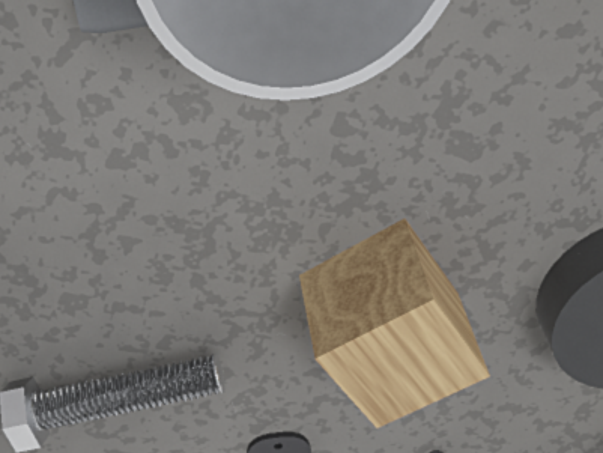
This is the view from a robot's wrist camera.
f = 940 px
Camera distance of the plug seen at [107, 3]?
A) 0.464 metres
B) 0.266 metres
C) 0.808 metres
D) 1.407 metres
B) 0.266 metres

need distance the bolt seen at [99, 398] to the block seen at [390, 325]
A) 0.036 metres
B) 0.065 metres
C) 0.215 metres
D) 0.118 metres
D) 0.118 metres

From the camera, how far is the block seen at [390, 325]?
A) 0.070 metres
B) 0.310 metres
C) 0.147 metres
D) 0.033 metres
B) 0.310 metres

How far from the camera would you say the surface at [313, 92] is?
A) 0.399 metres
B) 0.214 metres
B) 0.214 metres

